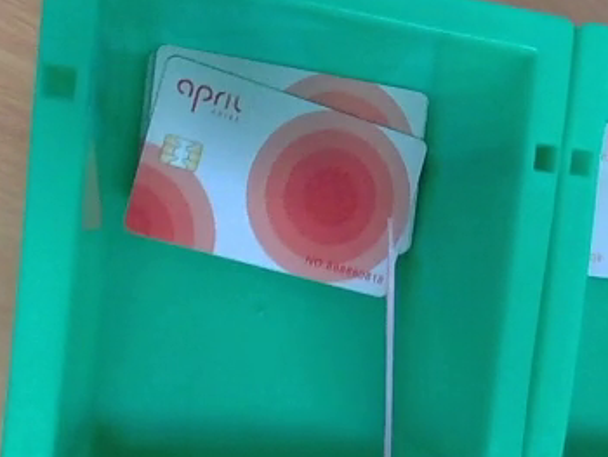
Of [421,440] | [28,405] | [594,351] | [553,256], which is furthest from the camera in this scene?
[594,351]

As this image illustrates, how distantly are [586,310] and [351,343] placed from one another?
0.10m

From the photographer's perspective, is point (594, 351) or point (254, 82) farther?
point (594, 351)

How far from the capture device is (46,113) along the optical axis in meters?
0.14

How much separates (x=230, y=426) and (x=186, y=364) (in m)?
0.03

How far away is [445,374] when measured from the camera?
7.70 inches

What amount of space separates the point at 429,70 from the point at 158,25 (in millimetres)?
74

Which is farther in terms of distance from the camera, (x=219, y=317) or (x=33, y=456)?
(x=219, y=317)

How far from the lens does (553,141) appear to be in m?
0.17

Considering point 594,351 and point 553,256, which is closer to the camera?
point 553,256

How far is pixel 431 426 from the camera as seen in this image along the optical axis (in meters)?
0.20

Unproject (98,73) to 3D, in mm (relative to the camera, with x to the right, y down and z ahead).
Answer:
(-44, -33, 153)

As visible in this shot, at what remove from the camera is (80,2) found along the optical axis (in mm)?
144

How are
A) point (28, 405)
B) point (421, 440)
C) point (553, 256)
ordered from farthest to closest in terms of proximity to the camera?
1. point (421, 440)
2. point (553, 256)
3. point (28, 405)

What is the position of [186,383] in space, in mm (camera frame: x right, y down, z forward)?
(-38, 51, 227)

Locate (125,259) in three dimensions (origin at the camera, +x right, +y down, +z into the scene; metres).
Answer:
(-0.055, 0.010, 0.222)

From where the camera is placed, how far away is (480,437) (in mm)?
170

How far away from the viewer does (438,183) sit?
21.9 cm

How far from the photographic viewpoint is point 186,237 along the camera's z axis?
212mm

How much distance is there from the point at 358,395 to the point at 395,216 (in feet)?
0.21

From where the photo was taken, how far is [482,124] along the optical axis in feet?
0.62

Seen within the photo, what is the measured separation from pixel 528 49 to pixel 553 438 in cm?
9.8

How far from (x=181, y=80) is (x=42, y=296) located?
3.46 inches
